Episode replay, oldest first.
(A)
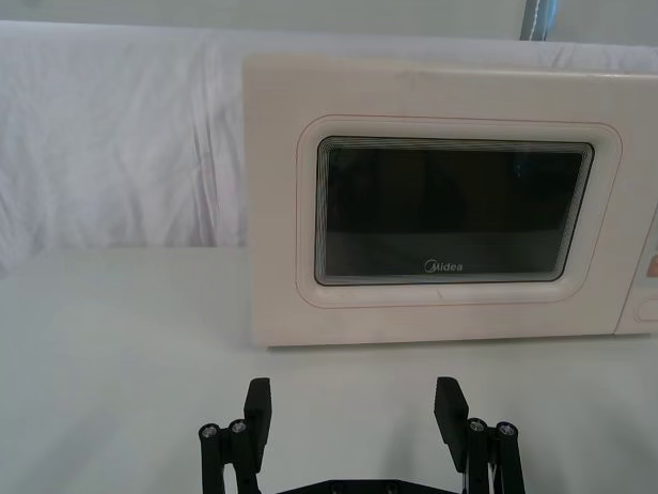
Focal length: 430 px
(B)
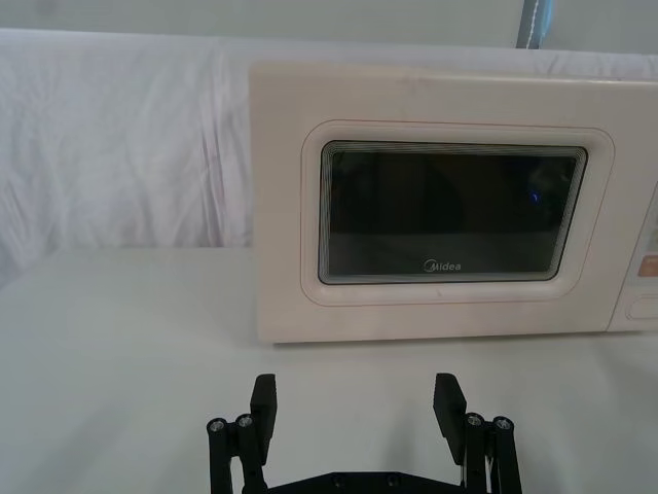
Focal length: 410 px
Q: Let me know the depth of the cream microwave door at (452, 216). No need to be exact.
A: 35 cm
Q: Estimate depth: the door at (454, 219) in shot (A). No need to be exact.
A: 36 cm
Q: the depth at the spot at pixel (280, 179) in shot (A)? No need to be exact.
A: 32 cm
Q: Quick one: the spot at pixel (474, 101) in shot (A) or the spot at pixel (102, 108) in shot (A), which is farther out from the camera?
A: the spot at pixel (102, 108) in shot (A)
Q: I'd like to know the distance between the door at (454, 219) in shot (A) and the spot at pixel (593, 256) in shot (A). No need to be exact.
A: 14 cm
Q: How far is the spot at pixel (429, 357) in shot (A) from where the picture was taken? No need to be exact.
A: 39 cm
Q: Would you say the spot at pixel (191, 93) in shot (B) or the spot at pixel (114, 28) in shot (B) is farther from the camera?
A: the spot at pixel (114, 28) in shot (B)
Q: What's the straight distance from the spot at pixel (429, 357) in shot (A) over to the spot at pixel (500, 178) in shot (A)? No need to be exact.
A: 17 cm
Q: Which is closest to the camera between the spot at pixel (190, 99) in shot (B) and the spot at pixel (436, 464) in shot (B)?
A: the spot at pixel (436, 464) in shot (B)
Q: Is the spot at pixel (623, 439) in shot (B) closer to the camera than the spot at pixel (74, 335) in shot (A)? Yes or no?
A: yes
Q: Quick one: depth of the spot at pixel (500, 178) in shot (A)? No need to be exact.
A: 35 cm
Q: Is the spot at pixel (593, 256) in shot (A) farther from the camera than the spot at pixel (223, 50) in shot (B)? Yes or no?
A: no
